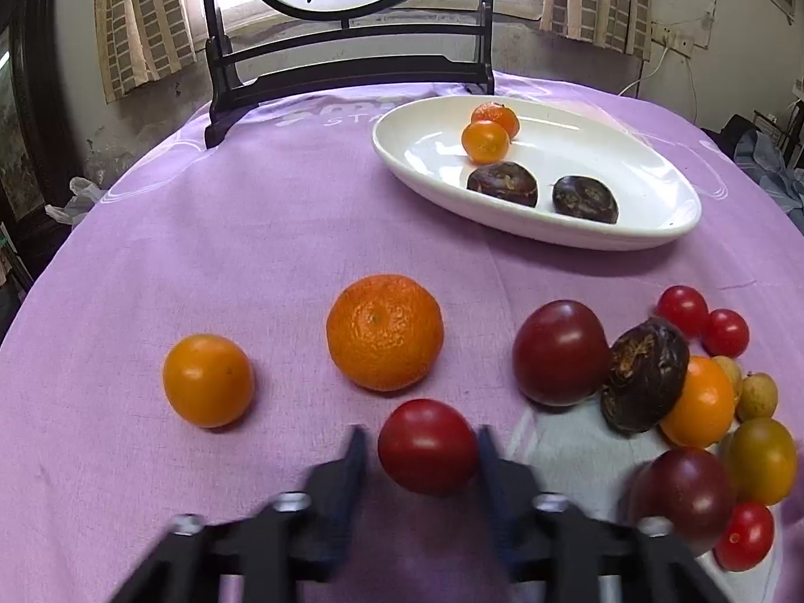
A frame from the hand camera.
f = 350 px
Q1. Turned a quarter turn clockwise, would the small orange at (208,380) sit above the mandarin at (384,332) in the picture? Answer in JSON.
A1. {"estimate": "yes"}

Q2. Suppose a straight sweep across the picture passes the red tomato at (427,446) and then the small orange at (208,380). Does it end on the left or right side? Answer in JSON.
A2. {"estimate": "left"}

